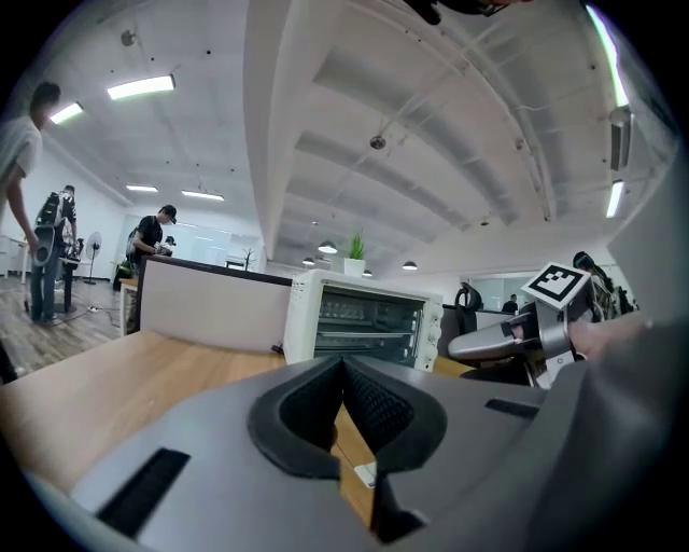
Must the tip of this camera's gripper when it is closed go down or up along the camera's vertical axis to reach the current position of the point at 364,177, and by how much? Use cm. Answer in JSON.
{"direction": "up", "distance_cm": 223.0}

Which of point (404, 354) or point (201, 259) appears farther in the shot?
point (201, 259)

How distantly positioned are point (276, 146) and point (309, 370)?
6.747ft

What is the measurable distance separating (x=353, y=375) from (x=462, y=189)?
14.593ft

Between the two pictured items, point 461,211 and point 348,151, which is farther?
point 461,211

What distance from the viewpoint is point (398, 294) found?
0.373 meters

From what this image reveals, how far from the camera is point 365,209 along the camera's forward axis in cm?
434.6

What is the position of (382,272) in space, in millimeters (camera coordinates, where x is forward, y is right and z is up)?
(6713, 1827, 223)

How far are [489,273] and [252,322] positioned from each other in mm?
5900

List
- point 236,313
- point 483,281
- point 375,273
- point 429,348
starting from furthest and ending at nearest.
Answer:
1. point 375,273
2. point 483,281
3. point 236,313
4. point 429,348

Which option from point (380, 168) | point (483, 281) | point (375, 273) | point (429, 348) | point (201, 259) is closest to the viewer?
point (429, 348)

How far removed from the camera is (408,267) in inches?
206.64

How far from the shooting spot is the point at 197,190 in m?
3.286

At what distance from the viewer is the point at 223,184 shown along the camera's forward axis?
3375mm

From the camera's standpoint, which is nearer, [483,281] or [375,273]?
[483,281]

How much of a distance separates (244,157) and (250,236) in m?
2.178

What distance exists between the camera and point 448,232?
4.933 metres

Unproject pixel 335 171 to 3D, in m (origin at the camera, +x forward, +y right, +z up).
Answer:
(3.117, -0.084, 2.255)

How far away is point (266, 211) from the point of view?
2.404m

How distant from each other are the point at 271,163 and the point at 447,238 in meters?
5.640

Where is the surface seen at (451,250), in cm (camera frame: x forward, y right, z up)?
(482.7, 379.3, 90.9)

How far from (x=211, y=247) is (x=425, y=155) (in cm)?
558.1

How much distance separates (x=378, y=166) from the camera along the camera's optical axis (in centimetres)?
295.0

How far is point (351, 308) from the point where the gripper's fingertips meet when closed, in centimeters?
48.8

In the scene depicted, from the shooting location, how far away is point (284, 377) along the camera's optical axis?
0.239ft

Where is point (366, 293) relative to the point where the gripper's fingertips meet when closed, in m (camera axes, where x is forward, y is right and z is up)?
(0.247, 0.052, 0.017)

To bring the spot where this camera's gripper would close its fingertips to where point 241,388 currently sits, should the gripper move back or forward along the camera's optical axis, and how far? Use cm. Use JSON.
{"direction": "back", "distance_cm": 5.0}
